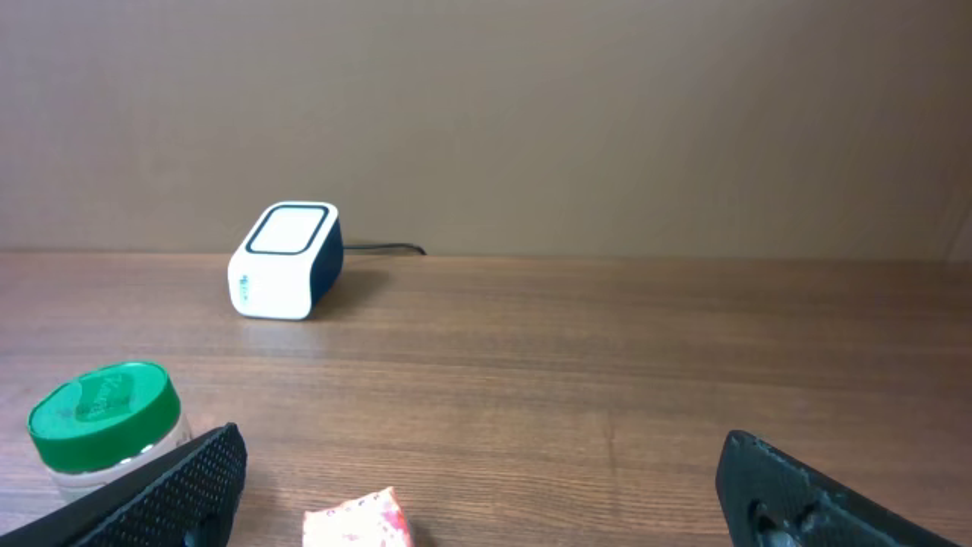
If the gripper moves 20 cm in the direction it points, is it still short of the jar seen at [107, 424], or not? No
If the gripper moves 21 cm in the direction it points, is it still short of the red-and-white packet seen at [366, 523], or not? No
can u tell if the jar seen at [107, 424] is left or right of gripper The answer is left.
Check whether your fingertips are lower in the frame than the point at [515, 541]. No.
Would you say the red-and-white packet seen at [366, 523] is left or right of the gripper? Left, judging by the image.
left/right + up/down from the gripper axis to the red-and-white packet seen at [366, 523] It's 6.0 cm to the left and 15.4 cm down in the gripper's frame.
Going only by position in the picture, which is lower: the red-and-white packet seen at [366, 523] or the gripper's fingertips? In the picture, the red-and-white packet seen at [366, 523] appears lower than the gripper's fingertips.
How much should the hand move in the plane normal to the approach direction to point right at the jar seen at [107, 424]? To center the jar seen at [107, 424] on the tool axis, the gripper moves 19.3 cm to the left and 10.4 cm down.
